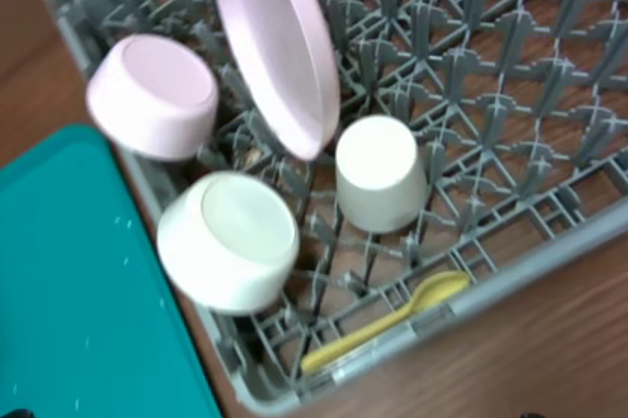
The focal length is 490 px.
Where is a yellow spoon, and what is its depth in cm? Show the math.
Pixel: (444, 281)
Opposite edges: (300, 363), (464, 273)
Apparent span = √((464 − 300)² + (363 − 273)²) = 187 px
Actual span ≈ 15.8 cm
Distance = focal length × actual span / apparent span = 490 × 15.8 / 187 = 41.4 cm
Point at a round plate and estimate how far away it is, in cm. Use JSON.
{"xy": [275, 27], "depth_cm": 40.0}
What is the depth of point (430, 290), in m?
0.417
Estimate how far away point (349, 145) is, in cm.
35.6
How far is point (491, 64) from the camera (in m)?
0.425
